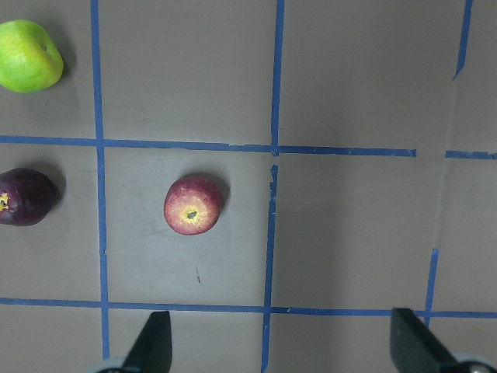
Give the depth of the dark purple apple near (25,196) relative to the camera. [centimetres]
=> 44.0
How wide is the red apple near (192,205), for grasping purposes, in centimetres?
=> 7.0
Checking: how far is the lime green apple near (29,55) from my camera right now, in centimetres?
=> 40.9
